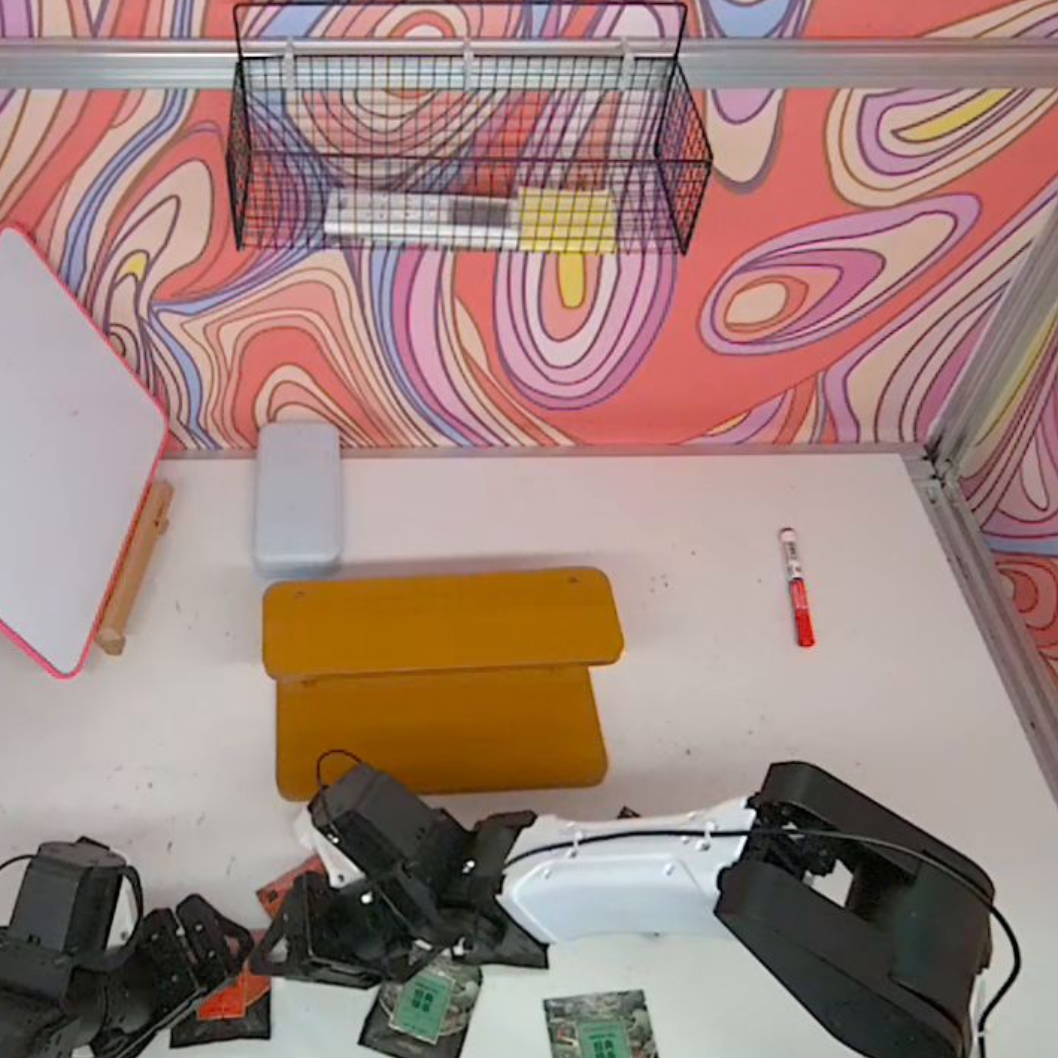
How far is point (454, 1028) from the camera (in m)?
0.836
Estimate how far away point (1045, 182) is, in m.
1.021
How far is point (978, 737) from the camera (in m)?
1.012
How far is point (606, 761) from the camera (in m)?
0.973
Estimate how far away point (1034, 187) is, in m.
1.024
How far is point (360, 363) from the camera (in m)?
1.179
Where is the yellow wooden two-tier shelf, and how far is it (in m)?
(455, 682), 1.027 m
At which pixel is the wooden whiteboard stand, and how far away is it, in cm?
(154, 523), 109.3 cm
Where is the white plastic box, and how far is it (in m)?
(297, 461), 1.195 m
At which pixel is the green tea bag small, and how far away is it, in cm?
(423, 1021), 83.6 cm
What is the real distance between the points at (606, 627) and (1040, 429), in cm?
55.7
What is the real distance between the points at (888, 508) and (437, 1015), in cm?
73.9
